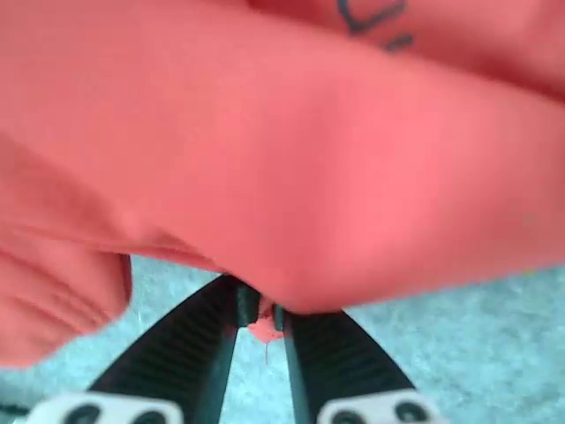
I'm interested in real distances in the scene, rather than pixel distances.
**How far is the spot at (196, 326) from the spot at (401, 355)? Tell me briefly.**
It comes to 7.9cm.

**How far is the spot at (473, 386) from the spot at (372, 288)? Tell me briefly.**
It comes to 7.0cm.

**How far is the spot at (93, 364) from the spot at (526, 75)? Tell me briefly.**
It comes to 19.7cm.

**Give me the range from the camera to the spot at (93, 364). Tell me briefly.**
I'd estimate 18.3cm.

